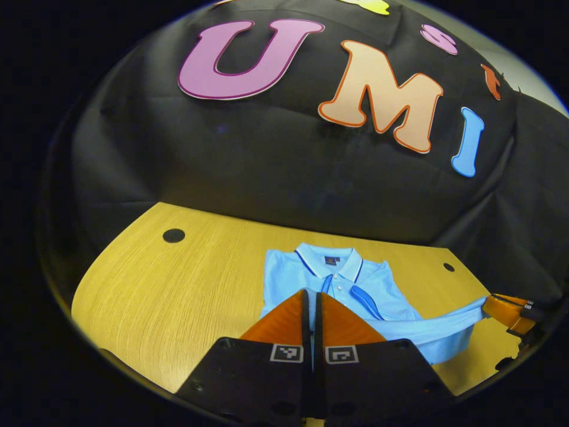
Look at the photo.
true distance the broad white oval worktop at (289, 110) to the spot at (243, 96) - Can't see any broad white oval worktop
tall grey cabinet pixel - Tall grey cabinet not found
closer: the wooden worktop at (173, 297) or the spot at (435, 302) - The wooden worktop at (173, 297)
